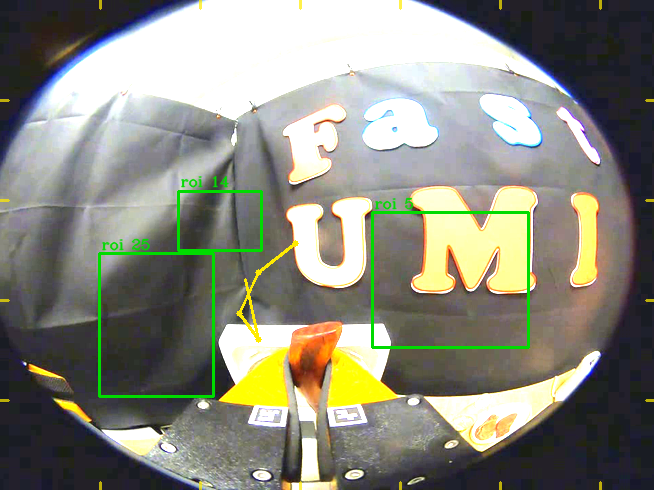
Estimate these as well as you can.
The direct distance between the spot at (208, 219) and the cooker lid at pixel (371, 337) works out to 796 mm.
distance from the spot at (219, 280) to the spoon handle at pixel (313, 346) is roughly 819 mm
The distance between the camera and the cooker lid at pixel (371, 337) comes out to 243 mm.
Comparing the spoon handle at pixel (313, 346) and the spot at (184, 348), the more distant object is the spot at (184, 348).
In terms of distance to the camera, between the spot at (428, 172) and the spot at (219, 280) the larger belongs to the spot at (219, 280).
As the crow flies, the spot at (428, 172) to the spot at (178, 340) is 1027 mm.
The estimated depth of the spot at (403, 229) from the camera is 563 mm.
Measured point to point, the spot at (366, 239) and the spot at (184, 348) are 780 mm apart.
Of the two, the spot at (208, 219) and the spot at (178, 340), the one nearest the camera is the spot at (178, 340).
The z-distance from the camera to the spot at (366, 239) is 616 mm.
